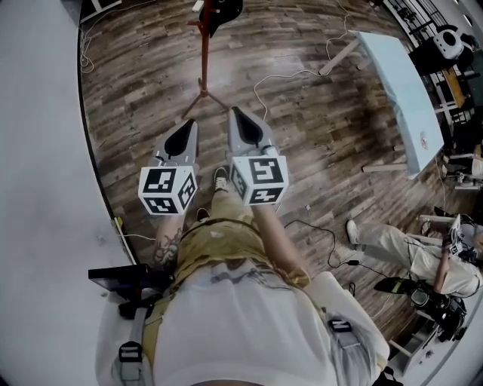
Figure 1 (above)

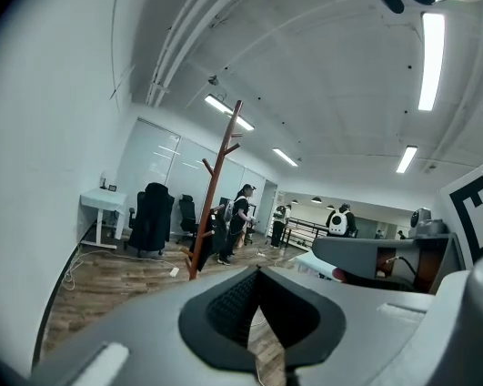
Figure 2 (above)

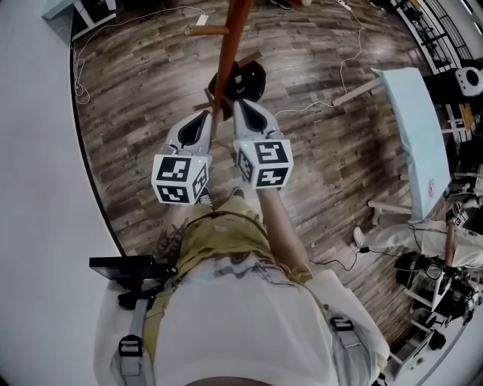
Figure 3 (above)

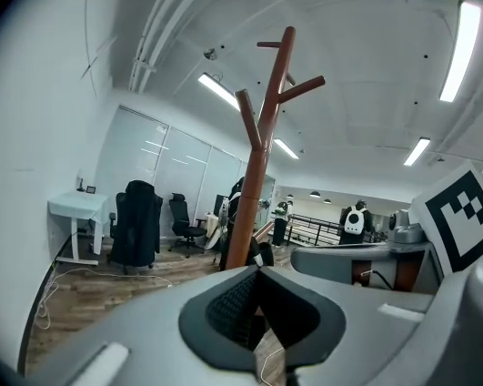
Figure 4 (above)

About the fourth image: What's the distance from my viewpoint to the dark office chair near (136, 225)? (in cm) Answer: 136 cm
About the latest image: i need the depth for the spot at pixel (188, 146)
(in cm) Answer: 286 cm
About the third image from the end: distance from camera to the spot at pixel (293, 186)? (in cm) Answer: 503 cm
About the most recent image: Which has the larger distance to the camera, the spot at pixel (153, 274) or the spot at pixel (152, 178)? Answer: The spot at pixel (152, 178)
